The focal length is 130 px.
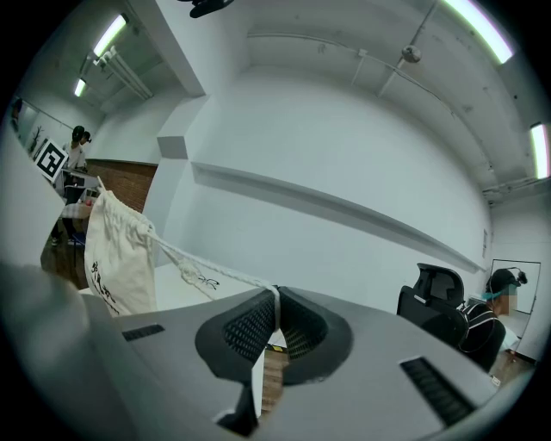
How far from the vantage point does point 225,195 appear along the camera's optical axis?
109.6 centimetres

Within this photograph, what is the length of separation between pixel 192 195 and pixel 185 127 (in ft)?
2.03

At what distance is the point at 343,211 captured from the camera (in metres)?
1.05

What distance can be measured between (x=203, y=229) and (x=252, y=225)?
1.507 feet

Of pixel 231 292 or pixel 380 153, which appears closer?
pixel 231 292

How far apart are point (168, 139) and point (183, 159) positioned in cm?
24.8

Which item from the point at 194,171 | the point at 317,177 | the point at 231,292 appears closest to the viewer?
the point at 231,292

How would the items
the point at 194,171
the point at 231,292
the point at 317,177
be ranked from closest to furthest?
the point at 231,292
the point at 317,177
the point at 194,171

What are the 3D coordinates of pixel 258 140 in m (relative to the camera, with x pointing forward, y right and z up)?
(0.972, -0.160, 0.670)

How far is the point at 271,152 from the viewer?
3.148 ft

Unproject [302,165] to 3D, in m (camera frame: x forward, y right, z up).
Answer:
(0.942, 0.186, 0.428)

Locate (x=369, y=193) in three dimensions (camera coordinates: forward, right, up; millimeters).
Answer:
(908, 731, 229)

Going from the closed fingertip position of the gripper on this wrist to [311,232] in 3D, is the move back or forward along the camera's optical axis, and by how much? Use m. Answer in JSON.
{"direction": "forward", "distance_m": 0.938}

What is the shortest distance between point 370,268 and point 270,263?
89.5cm

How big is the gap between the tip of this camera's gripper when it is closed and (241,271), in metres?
1.04

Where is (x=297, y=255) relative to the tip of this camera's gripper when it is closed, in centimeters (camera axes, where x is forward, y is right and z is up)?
(92.5, 16.3, -21.7)

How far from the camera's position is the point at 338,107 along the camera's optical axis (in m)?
0.98

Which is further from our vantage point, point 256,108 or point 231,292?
point 256,108

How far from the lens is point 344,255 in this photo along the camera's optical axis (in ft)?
3.34

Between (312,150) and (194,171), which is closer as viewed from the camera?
(312,150)

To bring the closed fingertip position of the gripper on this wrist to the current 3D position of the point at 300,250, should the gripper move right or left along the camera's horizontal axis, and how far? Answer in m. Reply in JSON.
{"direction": "right", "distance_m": 0.184}

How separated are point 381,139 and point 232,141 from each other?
4.622 ft

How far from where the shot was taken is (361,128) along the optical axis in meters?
0.96

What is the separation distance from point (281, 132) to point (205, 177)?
31.65 inches

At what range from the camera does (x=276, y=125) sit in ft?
3.22

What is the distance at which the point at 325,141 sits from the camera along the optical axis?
0.95 m

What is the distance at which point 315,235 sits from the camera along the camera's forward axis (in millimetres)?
1041
